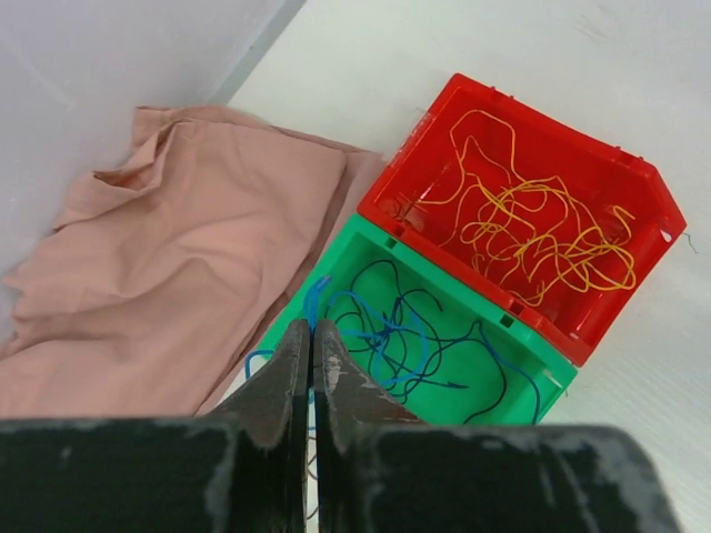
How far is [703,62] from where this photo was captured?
377mm

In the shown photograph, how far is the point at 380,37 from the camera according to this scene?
0.444 m

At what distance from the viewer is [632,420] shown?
34.6 centimetres

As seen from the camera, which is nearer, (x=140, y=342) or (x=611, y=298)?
(x=611, y=298)

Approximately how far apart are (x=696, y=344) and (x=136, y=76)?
0.483 m

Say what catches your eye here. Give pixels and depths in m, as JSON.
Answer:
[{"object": "green bin", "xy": [531, 388], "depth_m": 0.324}]

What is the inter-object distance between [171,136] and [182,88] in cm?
5.8

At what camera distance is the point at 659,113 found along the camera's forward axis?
0.378 m

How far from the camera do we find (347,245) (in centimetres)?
33.5

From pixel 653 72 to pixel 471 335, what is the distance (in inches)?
9.68

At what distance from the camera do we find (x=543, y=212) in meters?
0.378

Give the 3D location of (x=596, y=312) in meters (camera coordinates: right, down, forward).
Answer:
(0.155, 0.030, 0.322)

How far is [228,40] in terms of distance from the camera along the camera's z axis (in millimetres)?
463

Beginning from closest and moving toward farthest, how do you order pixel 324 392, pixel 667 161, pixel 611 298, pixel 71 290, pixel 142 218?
pixel 324 392 → pixel 611 298 → pixel 667 161 → pixel 71 290 → pixel 142 218

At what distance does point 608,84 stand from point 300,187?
0.255m

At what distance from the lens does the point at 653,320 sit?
354 mm

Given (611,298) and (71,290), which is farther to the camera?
(71,290)

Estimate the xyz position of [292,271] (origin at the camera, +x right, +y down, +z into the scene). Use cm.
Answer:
(-5.2, 0.4, 39.5)
